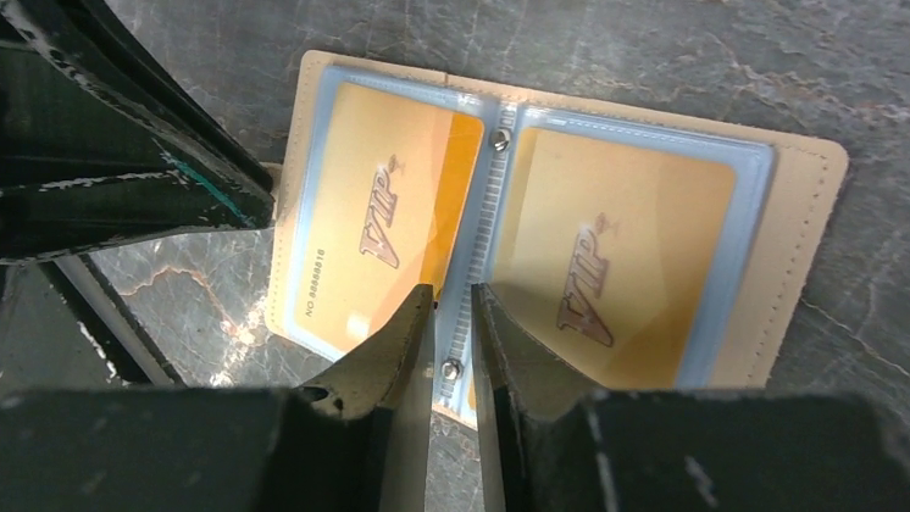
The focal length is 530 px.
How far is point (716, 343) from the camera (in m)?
0.126
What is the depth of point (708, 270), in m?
0.125
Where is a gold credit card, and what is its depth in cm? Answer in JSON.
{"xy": [616, 206], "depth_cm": 13.4}
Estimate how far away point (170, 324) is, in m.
0.238
